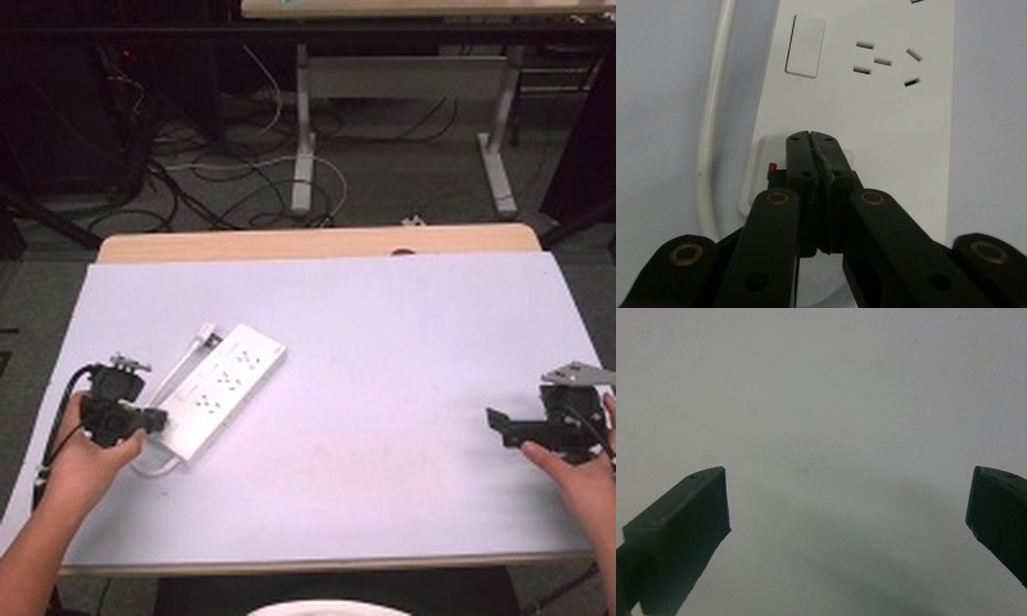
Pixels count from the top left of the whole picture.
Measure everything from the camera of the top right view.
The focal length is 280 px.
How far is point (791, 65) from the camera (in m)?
0.12
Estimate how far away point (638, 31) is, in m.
0.14
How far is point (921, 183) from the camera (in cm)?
11.7
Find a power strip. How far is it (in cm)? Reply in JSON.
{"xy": [878, 96], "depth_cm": 12.2}
